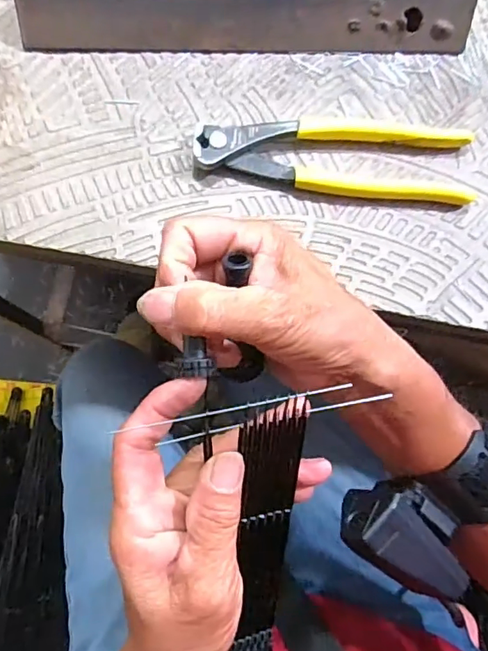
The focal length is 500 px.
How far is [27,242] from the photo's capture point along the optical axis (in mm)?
297

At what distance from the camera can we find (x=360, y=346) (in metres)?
0.225

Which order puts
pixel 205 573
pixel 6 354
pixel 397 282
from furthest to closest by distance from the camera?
pixel 6 354 > pixel 397 282 > pixel 205 573

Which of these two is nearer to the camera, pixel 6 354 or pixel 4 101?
pixel 4 101

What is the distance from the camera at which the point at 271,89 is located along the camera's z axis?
328 millimetres

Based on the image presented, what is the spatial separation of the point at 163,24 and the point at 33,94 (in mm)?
95

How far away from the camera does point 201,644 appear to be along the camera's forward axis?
0.658 feet

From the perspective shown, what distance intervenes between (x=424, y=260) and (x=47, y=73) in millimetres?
267

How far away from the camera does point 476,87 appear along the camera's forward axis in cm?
33.4

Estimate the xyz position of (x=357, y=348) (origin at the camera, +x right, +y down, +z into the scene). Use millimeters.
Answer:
(50, 10, 225)

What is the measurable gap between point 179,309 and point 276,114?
182mm

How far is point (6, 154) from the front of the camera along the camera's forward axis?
312 millimetres

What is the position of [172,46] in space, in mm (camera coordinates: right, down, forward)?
(-47, -181, 329)

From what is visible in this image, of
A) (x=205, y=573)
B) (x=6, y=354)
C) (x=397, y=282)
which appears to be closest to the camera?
(x=205, y=573)

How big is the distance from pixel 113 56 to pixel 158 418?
25.1cm

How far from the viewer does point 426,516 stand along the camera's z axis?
26.0cm

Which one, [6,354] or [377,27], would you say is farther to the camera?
[6,354]

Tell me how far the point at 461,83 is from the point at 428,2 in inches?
2.07

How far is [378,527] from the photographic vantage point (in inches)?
9.53

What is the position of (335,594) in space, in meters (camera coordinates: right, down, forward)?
(0.074, 0.222, 0.415)

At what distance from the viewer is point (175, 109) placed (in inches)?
12.71

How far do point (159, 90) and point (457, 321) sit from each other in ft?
0.765

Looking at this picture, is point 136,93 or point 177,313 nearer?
point 177,313
